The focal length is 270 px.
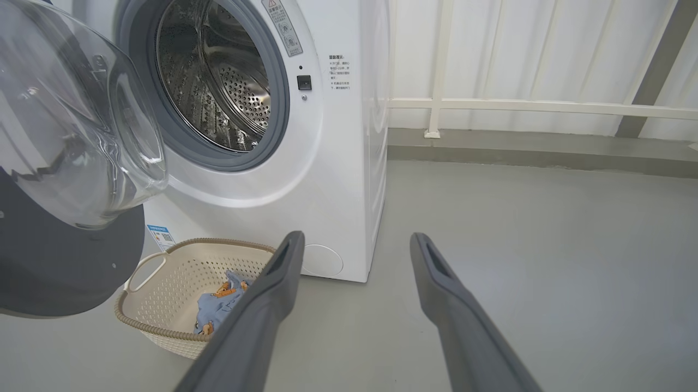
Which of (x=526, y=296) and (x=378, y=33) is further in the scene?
(x=526, y=296)

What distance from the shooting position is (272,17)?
0.379 metres

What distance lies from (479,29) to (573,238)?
82.9 cm

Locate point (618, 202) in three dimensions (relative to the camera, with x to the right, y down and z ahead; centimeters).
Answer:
(89.5, 2.4, 85.7)

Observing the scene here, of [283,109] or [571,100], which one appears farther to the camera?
[571,100]

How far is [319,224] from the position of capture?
54.8 cm

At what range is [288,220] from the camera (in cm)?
56.2

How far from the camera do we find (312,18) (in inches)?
14.03

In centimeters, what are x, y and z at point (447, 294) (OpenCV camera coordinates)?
(2.8, 2.8, 7.5)

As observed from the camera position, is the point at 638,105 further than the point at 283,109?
Yes

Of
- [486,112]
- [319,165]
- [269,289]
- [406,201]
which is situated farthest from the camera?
[486,112]

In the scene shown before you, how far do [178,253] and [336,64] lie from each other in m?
0.531

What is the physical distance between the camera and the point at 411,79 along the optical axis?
1.160 meters

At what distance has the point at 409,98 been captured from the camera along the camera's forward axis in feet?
3.886

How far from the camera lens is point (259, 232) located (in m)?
0.603

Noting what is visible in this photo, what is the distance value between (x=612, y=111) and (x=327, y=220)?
4.121ft

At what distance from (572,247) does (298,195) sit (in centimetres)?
73.2

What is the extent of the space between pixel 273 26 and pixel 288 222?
353 millimetres

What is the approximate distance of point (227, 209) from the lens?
0.586 meters

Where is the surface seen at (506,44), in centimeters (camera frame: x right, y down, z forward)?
(62.4, -59.2, 103.3)

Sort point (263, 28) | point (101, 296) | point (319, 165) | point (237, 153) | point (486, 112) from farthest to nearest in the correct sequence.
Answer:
point (486, 112), point (237, 153), point (319, 165), point (263, 28), point (101, 296)

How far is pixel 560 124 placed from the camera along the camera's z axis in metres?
1.177

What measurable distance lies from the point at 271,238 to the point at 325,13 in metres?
0.443
